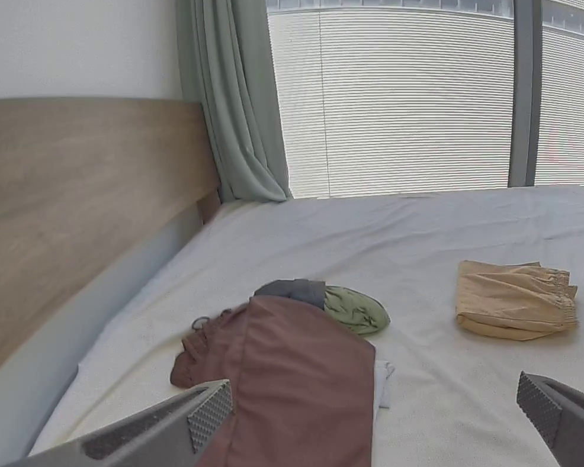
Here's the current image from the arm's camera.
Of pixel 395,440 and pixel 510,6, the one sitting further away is pixel 510,6.
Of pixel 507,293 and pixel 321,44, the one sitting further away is pixel 321,44.
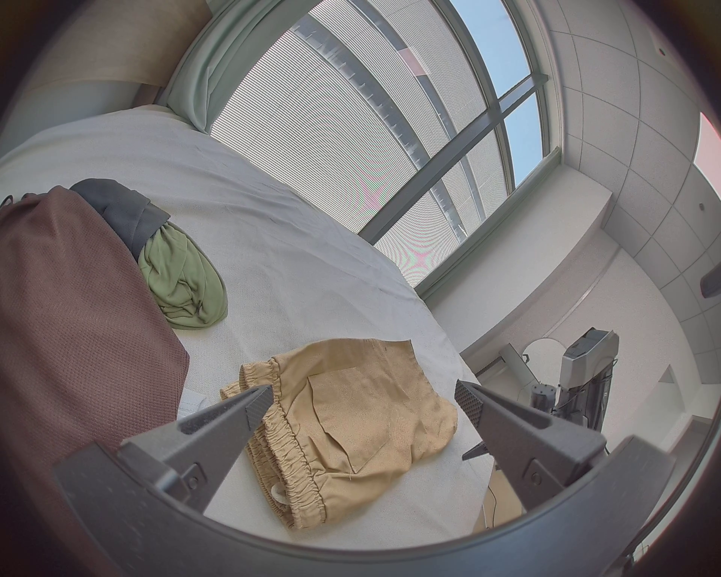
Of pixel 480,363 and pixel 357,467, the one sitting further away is pixel 480,363.
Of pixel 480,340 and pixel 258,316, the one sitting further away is pixel 480,340.
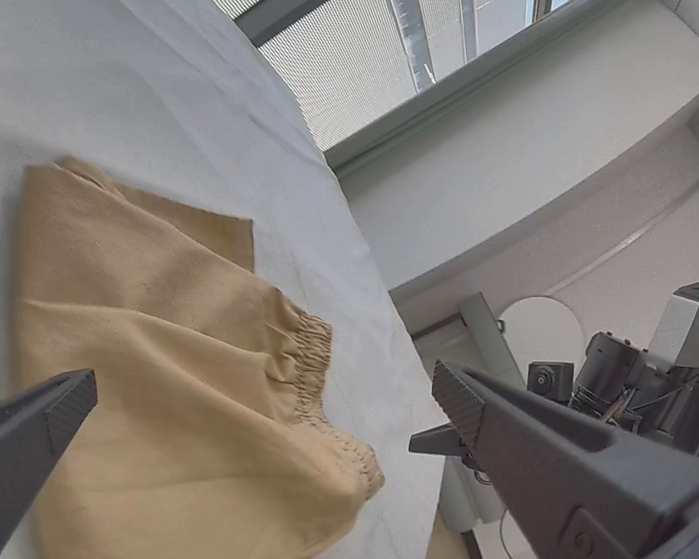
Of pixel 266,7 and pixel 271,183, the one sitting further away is pixel 266,7.
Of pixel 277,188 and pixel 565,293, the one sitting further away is pixel 565,293.
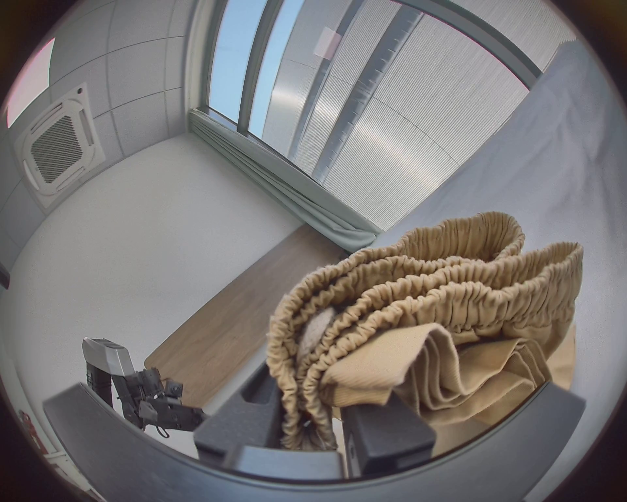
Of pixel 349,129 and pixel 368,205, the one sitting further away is pixel 368,205.
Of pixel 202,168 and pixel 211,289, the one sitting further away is pixel 202,168.
